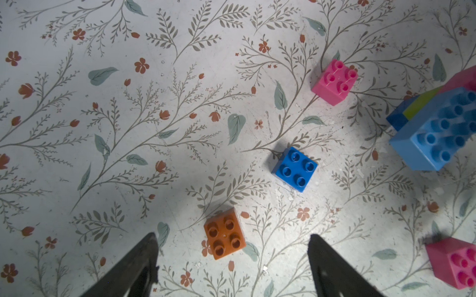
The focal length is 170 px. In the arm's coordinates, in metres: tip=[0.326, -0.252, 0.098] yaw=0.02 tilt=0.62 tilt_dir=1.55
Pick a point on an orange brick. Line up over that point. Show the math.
Orange brick: at (222, 227)
Going straight down, the gripper lands at: (236, 216)
Offset right in the picture ≈ -0.013 m
Offset up in the picture ≈ -0.009 m
Picture right, in the arm's axes = (cos(yaw), sin(yaw)) = (cos(0.02), sin(0.02)) = (1.000, 0.020)
Picture up, in the arm's axes = (-sin(yaw), cos(yaw)) = (-0.020, 1.000)
Move = offset right × picture right + offset up × picture up = -0.013 × (1.000, 0.020) + (-0.009) × (-0.020, 1.000) = (-0.013, -0.009) m
Target = tip + move = (0.326, -0.252) + (-0.013, -0.009) = (0.313, -0.261) m
Distance to move = √((-0.013)² + (-0.009)²) = 0.016 m
Already lined up (within 0.02 m)? 0.016 < 0.02, so yes
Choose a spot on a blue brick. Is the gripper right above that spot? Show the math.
Blue brick: at (295, 168)
Going straight down, the gripper lands at: (236, 216)
Offset right in the picture ≈ 0.057 m
Offset up in the picture ≈ 0.042 m
Picture right, in the arm's axes = (cos(yaw), sin(yaw)) = (cos(0.02), sin(0.02)) = (1.000, 0.020)
Picture up, in the arm's axes = (-sin(yaw), cos(yaw)) = (-0.020, 1.000)
Move = offset right × picture right + offset up × picture up = 0.057 × (1.000, 0.020) + 0.042 × (-0.020, 1.000) = (0.056, 0.043) m
Target = tip + move = (0.326, -0.252) + (0.056, 0.043) = (0.382, -0.209) m
Distance to move = √(0.056² + 0.043²) = 0.071 m
Lined up (within 0.02 m)? 0.071 ≥ 0.02, so no
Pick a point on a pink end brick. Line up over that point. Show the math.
Pink end brick: at (336, 81)
Going straight down, the gripper lands at: (236, 216)
Offset right in the picture ≈ 0.105 m
Offset up in the picture ≈ 0.127 m
Picture right, in the arm's axes = (cos(yaw), sin(yaw)) = (cos(0.02), sin(0.02)) = (1.000, 0.020)
Picture up, in the arm's axes = (-sin(yaw), cos(yaw)) = (-0.020, 1.000)
Move = offset right × picture right + offset up × picture up = 0.105 × (1.000, 0.020) + 0.127 × (-0.020, 1.000) = (0.102, 0.129) m
Target = tip + move = (0.326, -0.252) + (0.102, 0.129) = (0.428, -0.123) m
Distance to move = √(0.102² + 0.129²) = 0.164 m
Already lined up (within 0.02 m)? 0.164 ≥ 0.02, so no
